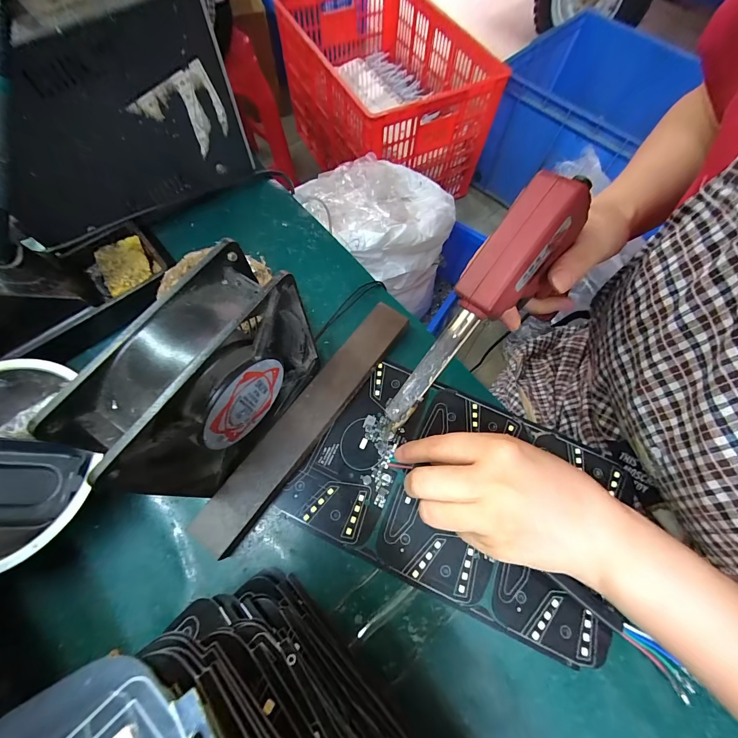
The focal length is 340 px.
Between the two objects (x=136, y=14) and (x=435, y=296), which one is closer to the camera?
(x=136, y=14)

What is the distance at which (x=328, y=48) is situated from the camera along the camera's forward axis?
130.4 centimetres

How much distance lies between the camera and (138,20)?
0.204 m

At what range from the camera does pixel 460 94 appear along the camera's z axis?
0.956 m

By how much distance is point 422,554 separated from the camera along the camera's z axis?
224 mm

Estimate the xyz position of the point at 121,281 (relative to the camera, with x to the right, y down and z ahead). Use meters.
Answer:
(-0.193, -0.068, 0.265)

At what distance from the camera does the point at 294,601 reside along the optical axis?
0.210 m

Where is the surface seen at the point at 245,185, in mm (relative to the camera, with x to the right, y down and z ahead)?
(-120, -178, 331)

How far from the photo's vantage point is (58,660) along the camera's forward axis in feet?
0.655

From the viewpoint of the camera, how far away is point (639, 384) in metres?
0.211

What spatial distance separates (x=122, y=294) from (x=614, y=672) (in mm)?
418

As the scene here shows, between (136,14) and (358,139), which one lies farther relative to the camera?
(358,139)

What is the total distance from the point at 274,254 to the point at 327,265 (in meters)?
0.050

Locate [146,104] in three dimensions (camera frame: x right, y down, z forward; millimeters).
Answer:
(-157, -186, 240)

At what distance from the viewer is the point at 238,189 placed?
328mm

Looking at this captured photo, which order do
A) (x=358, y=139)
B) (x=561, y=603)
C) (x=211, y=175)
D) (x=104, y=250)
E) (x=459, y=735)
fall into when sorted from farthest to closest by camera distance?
1. (x=358, y=139)
2. (x=211, y=175)
3. (x=104, y=250)
4. (x=561, y=603)
5. (x=459, y=735)

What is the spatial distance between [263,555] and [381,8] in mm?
1807

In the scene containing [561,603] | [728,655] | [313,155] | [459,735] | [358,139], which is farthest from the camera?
[313,155]

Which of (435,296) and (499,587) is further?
(435,296)

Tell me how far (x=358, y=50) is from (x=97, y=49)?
1.585 m

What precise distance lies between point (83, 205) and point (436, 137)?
1.066m

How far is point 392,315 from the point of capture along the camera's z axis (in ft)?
0.879

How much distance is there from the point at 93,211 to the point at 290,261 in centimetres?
15.6
